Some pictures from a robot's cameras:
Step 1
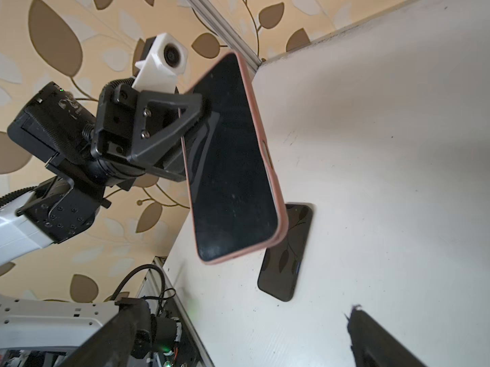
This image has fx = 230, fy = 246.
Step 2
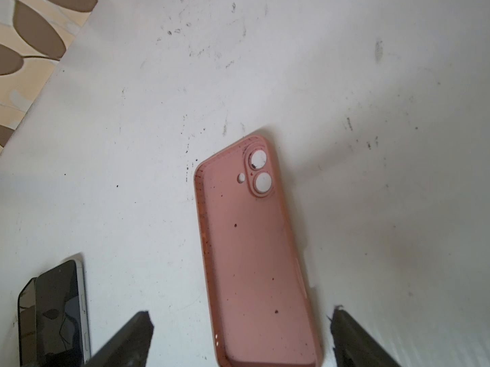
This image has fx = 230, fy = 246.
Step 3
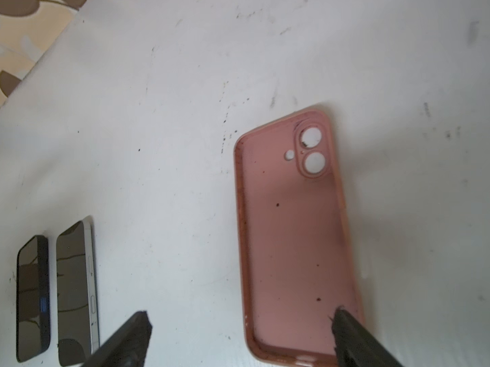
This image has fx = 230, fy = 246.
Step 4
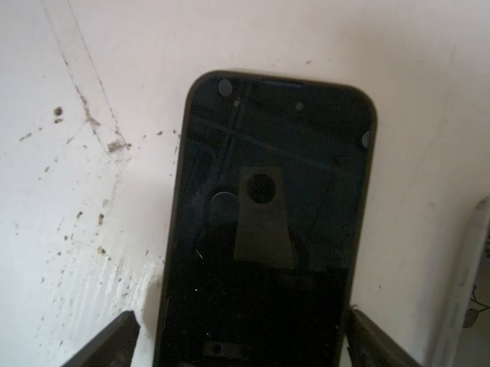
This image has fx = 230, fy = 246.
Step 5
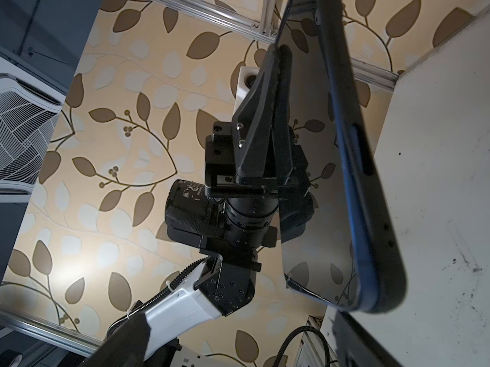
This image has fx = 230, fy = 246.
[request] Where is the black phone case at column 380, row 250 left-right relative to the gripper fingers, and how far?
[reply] Right by 4.5 centimetres.
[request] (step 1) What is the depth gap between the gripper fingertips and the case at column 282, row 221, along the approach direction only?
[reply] 5.6 centimetres.
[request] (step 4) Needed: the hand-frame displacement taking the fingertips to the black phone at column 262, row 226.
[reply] Right by 1.0 centimetres, up by 3.4 centimetres, forward by 1.8 centimetres.
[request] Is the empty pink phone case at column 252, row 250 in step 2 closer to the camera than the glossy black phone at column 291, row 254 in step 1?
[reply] Yes.
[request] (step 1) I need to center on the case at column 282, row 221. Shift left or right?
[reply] Right.
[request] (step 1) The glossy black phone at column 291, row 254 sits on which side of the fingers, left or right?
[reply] Right.
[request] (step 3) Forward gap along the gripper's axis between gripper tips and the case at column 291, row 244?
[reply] 6.3 centimetres.
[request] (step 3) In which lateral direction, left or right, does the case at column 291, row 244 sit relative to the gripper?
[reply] Right.
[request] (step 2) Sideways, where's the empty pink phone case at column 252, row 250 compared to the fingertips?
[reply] Right by 1.0 centimetres.
